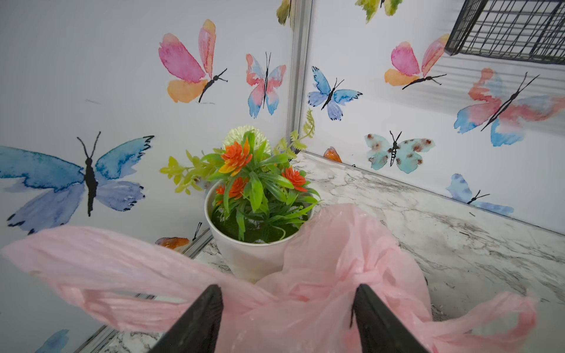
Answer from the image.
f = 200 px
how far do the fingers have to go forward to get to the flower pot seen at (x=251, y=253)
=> about 8.1 cm
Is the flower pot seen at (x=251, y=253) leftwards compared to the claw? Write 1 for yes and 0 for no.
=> 1
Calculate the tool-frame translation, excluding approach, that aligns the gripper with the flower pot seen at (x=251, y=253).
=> left: 3.3 cm and down: 6.0 cm
